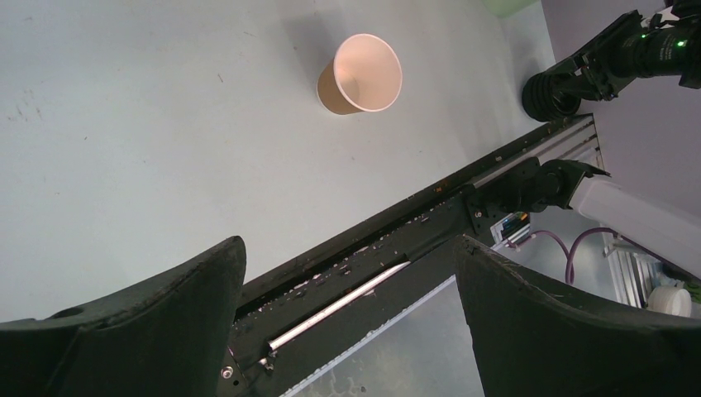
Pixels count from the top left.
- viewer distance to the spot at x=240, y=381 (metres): 0.428
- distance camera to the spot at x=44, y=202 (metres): 0.345
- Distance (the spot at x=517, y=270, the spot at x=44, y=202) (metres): 0.426
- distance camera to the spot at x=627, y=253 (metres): 0.836
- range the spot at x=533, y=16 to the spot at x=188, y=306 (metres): 0.789
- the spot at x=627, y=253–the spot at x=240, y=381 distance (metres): 0.894
